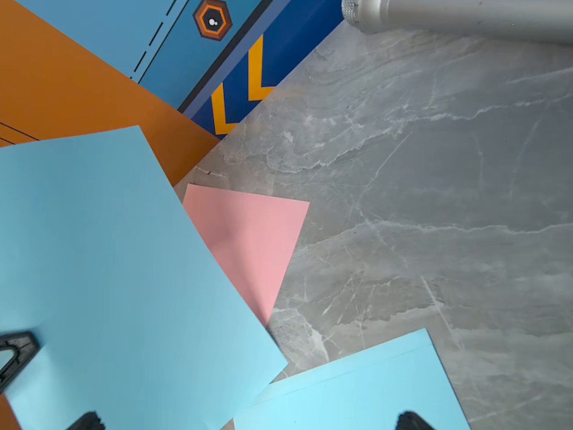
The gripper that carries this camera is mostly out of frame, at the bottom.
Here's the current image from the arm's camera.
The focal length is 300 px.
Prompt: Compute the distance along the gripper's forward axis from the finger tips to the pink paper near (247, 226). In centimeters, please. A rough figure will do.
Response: That'd be 31 centimeters.

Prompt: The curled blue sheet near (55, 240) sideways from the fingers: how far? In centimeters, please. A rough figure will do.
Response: It comes to 17 centimeters left.

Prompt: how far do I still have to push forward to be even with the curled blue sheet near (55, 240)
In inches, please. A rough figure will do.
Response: 7 inches ahead.

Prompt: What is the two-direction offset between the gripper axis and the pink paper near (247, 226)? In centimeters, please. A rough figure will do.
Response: It's 1 centimeter left and 5 centimeters down in the gripper's frame.

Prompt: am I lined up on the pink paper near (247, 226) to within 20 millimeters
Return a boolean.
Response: false

